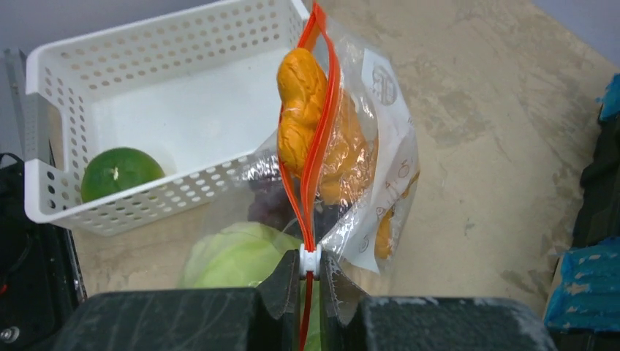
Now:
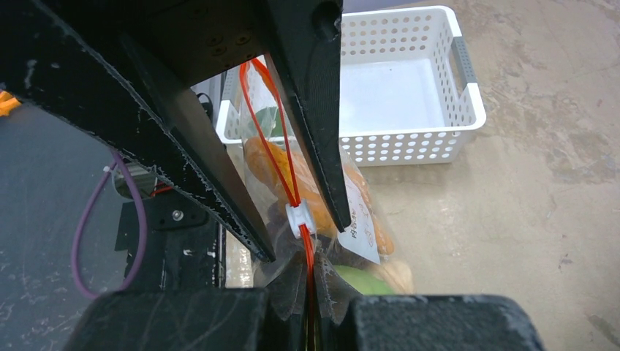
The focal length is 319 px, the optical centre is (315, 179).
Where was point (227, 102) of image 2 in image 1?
[34, 162]
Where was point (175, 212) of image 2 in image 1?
[4, 332]
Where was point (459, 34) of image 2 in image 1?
[307, 16]
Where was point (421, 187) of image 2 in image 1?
hidden
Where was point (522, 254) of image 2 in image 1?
[431, 232]
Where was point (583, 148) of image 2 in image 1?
[453, 107]
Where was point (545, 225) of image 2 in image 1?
[443, 195]
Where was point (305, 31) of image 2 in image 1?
moved
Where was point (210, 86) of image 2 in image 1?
[20, 138]
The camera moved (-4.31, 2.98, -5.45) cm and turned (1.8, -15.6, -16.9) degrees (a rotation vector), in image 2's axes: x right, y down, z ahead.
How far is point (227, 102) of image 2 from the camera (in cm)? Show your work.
In image 1: (34, 162)
Lens distortion: small
Corrected for the turn = (34, 162) rotated by (-1.8, 15.6, 16.9) degrees = (173, 118)
Disparity in x = 173 − 227 = -54 px
Pixels from centre = 173 − 315 = -142 px
Depth = (focal length × move right − pixels from centre × move ahead) ÷ disparity = (319 × (-4.31) − (-142) × (-5.45)) ÷ (-54) = (-1374.89 − 773.9) ÷ (-54) = -2148.79 ÷ (-54) = 39.8 cm
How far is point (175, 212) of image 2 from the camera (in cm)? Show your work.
In image 1: (4, 332)
Lens distortion: small
Corrected for the turn = (4, 332) rotated by (-1.8, 15.6, 16.9) degrees = (114, 245)
Disparity in x = 114 − 175 = -61 px
Pixels from centre = 114 − 315 = -201 px
Depth = (focal length × move right − pixels from centre × move ahead) ÷ disparity = (319 × (-4.31) − (-201) × (-5.45)) ÷ (-61) = (-1374.89 − 1095.45) ÷ (-61) = -2470.34 ÷ (-61) = 40.5 cm
